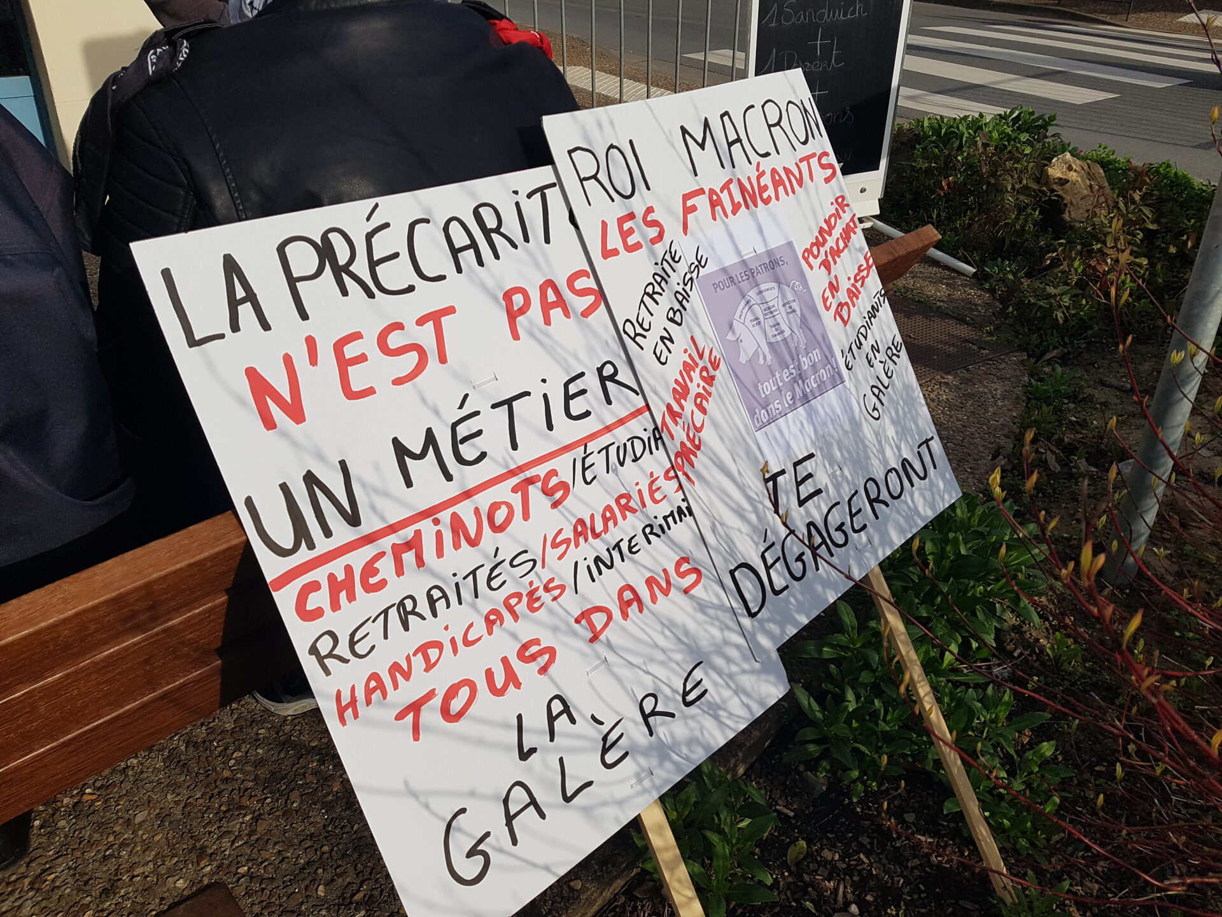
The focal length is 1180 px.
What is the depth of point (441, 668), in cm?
123.1
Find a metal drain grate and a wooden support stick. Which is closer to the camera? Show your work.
Metal drain grate: at (940, 340), depth ≈ 335.9 cm
Wooden support stick: at (939, 732), depth ≈ 171.6 cm
Comparison: 171.6 < 335.9
Closer: wooden support stick
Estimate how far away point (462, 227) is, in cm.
130.9
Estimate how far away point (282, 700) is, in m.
1.976
